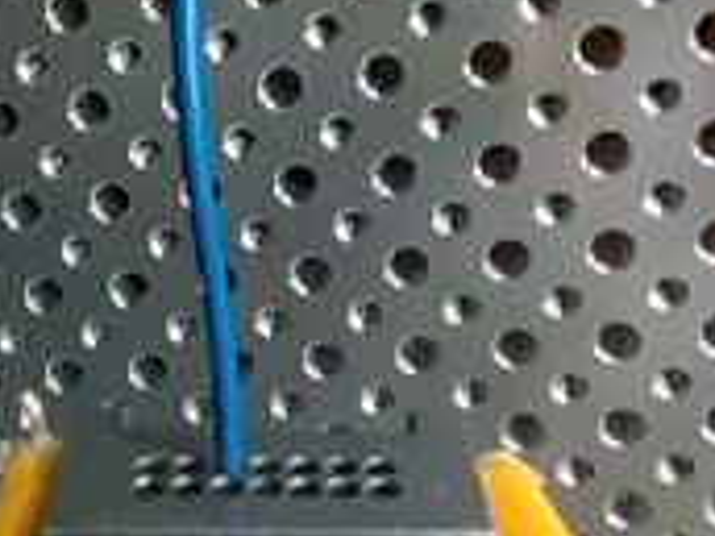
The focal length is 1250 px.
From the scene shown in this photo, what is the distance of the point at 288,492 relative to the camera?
11.2 cm

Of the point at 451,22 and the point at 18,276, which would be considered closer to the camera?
the point at 451,22

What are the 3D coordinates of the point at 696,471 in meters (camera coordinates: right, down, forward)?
(0.071, 0.043, 0.269)

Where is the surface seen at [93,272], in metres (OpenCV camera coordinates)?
(-0.057, 0.001, 0.266)

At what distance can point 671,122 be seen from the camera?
0.789 feet

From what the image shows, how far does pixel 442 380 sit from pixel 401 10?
0.078 metres

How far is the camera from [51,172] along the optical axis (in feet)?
0.850

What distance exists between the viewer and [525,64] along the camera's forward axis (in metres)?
0.239

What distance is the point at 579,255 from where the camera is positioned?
253 millimetres

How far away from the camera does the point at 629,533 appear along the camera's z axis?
0.276 m

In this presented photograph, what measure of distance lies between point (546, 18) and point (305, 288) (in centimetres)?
7.3

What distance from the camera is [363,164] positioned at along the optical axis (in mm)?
250

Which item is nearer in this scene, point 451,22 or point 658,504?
point 451,22

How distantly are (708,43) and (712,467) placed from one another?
8.9 centimetres

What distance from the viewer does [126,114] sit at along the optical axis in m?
0.251

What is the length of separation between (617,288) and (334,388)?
0.063 m

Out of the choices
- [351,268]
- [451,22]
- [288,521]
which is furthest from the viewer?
[351,268]

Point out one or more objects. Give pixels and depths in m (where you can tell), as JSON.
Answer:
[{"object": "connector", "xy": [268, 508], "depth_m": 0.109}, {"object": "blue cable", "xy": [201, 151]}]
